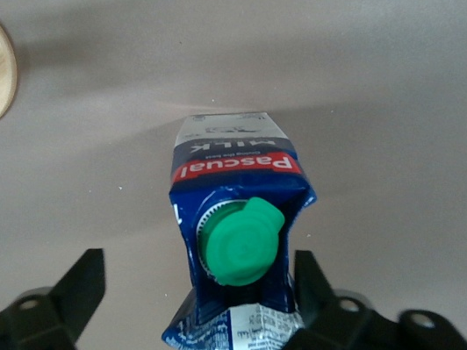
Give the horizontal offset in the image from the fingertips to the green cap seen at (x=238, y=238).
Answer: About 17 millimeters right.
